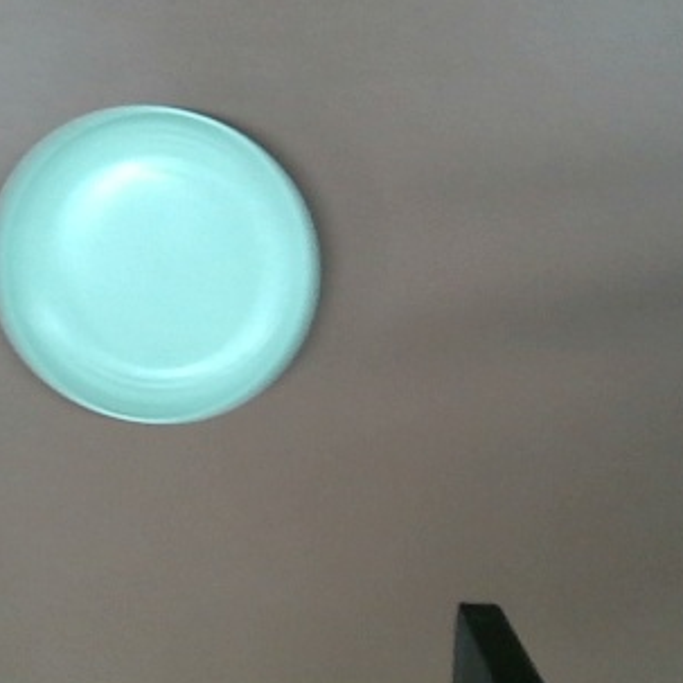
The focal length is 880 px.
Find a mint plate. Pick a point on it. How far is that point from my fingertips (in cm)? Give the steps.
Where the fingertips would meet: pixel (200, 646), depth ≈ 16.4 cm
Mint plate: pixel (154, 264), depth ≈ 56.3 cm
Forward = object depth − fingertip depth = 56.3 − 16.4 = 39.9 cm
Right of the fingertips ≈ -5.4 cm
Down from the fingertips ≈ -9.5 cm
Straight-line distance = √(forward² + right² + down²) = √(39.9² + (-5.4)² + (-9.5)²) = 41.4 cm
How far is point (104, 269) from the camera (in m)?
0.56
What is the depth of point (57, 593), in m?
0.62
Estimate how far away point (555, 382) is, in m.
0.58
